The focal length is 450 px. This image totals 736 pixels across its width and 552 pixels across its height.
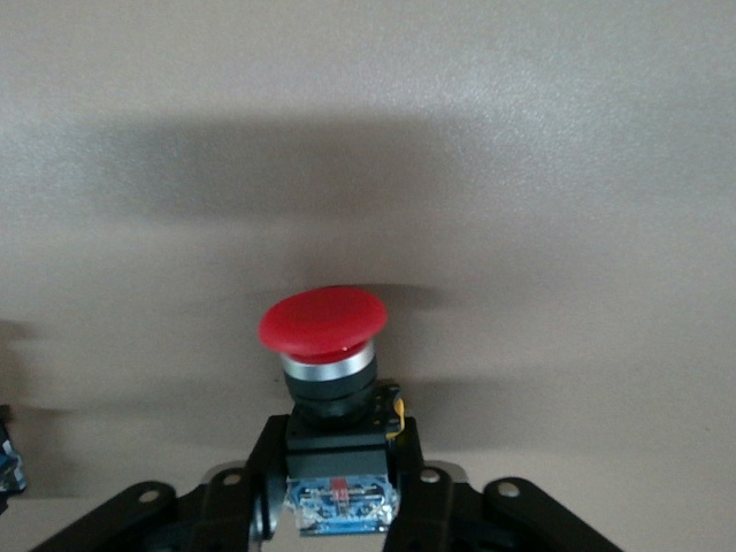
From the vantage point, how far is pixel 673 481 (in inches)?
6.85

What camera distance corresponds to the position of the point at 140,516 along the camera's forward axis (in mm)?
101

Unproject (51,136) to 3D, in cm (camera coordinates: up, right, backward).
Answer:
(4.7, -10.5, -14.5)

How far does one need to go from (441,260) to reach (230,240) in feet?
0.238

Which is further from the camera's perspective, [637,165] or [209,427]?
[209,427]

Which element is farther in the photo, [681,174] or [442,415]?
[442,415]

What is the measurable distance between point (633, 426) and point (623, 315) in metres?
0.046

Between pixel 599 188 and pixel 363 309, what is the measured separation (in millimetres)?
86

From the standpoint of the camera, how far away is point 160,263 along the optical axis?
156 mm

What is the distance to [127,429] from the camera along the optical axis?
0.177 meters

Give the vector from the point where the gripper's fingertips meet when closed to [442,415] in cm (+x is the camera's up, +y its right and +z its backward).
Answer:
(0.7, 3.8, -0.6)

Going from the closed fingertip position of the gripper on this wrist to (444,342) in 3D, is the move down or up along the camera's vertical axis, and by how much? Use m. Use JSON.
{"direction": "up", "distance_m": 0.037}

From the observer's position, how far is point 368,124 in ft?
0.460

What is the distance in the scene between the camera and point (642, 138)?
0.138 metres

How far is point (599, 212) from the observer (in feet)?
0.476

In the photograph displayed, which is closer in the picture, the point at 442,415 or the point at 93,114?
the point at 93,114

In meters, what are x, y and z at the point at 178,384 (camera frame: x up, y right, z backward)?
(-0.041, -0.074, -0.170)

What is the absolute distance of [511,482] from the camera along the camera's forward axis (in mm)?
109

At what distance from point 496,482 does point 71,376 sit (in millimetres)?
160

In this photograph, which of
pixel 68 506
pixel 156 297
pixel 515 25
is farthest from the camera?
pixel 68 506

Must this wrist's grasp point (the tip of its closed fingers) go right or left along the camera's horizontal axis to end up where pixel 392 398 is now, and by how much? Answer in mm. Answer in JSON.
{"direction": "right", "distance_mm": 18}

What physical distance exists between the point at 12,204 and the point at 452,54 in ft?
0.510

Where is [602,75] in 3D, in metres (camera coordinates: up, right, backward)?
(0.061, 0.070, -0.133)

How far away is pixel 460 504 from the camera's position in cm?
11.1

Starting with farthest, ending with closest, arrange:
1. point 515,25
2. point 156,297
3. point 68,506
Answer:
point 68,506 > point 156,297 > point 515,25

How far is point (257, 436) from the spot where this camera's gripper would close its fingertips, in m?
0.036
